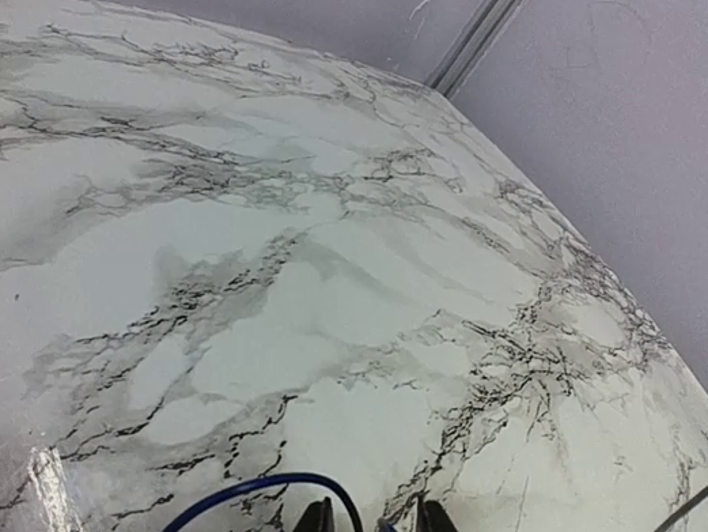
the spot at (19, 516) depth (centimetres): 7.4
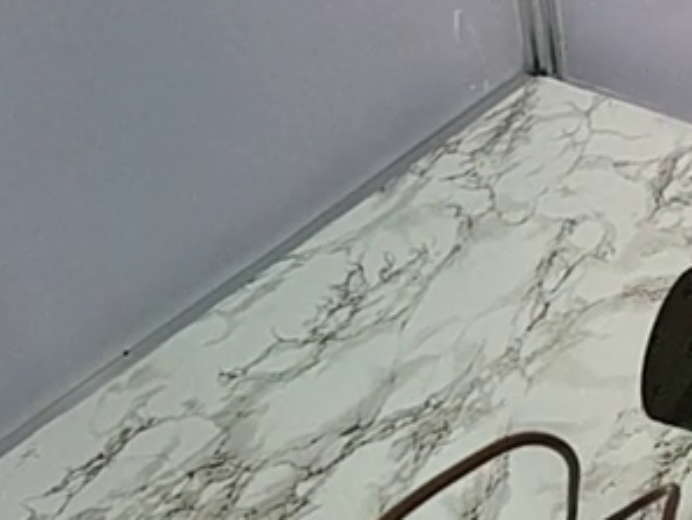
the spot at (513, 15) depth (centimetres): 80.4
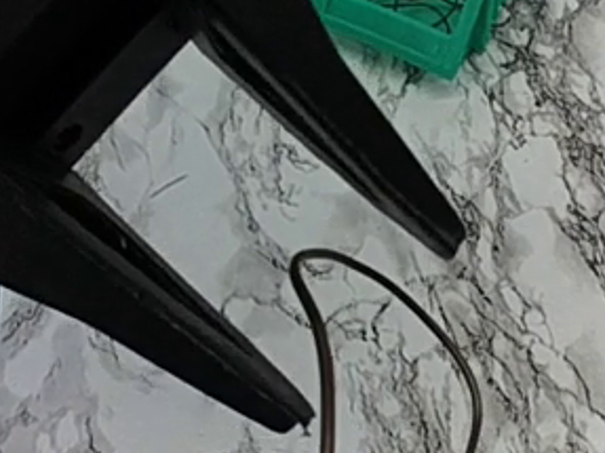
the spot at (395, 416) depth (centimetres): 39.2
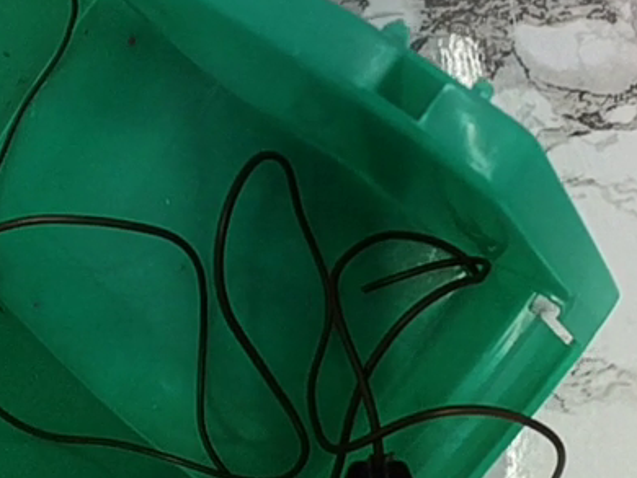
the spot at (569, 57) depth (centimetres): 13.7
